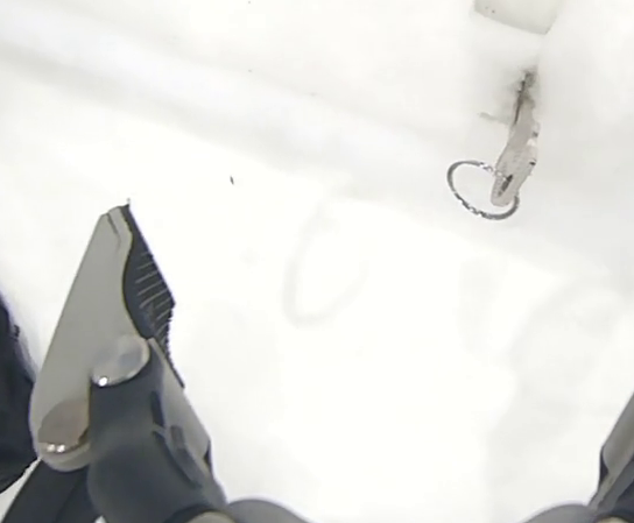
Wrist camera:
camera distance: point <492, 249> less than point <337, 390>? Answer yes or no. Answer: yes
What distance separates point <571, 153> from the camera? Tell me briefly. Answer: 163 mm from the camera.
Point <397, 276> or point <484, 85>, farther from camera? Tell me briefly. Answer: That's point <397, 276>.
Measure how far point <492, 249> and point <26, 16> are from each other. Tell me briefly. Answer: It comes to 209 mm.
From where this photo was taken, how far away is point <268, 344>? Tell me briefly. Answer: 277 mm.
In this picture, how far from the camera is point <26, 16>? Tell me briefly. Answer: That's 236 mm.
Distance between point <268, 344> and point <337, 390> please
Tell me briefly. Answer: I get 39 mm.
